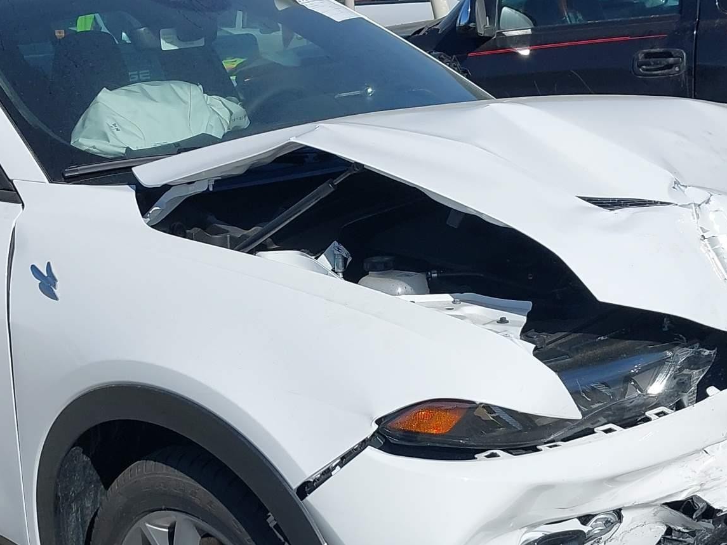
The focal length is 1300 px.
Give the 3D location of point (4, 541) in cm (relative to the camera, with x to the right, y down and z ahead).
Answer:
(-90, 67, 317)

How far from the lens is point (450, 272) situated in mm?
2968

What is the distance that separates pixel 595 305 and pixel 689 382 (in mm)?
306

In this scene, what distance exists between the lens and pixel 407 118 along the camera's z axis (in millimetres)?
3153

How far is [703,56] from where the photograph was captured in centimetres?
636

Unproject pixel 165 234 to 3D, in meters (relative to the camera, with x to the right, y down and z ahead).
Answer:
(-0.43, -0.08, 2.79)

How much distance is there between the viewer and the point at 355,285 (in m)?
2.55

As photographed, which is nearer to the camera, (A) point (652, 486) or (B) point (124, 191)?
(A) point (652, 486)

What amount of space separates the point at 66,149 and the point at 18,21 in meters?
0.54

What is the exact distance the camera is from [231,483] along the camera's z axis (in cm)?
257

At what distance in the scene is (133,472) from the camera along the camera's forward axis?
278 centimetres

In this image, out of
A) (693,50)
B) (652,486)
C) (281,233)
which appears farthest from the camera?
(693,50)

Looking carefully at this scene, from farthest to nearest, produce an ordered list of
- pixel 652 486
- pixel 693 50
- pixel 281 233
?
pixel 693 50 → pixel 281 233 → pixel 652 486

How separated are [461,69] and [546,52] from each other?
1.66ft

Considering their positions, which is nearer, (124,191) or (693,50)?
(124,191)

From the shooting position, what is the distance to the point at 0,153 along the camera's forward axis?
3136mm

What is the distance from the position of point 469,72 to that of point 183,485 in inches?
189

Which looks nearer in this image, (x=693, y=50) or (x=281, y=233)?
(x=281, y=233)

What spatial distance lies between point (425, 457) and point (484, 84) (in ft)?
16.5

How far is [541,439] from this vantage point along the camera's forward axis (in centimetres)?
231

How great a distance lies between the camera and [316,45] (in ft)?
13.1

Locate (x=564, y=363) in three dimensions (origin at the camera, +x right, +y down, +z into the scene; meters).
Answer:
(0.38, 0.17, 2.47)

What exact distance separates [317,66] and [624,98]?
0.89 meters
